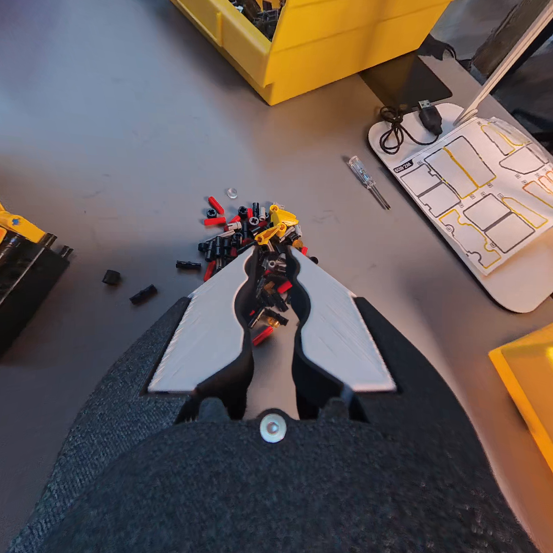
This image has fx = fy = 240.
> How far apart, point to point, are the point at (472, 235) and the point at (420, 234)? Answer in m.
0.046 meters
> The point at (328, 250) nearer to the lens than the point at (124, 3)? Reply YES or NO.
YES
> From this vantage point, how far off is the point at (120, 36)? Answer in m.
0.231 meters
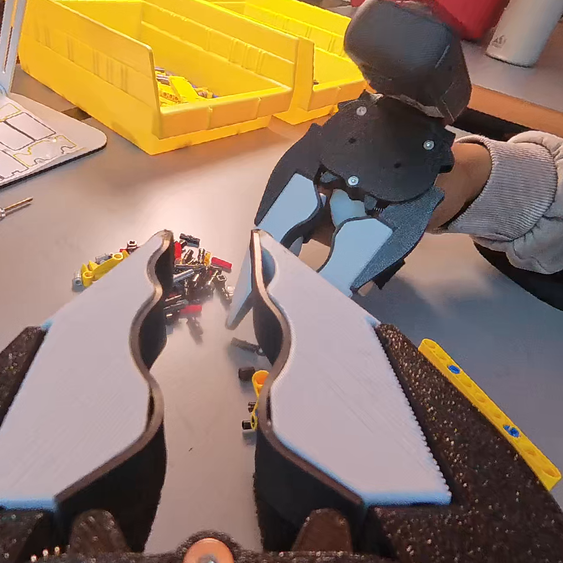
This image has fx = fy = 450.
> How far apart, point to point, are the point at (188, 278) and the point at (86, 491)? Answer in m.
0.241 meters
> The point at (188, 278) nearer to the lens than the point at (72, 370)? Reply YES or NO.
NO
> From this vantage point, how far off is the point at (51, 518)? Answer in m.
0.057 meters
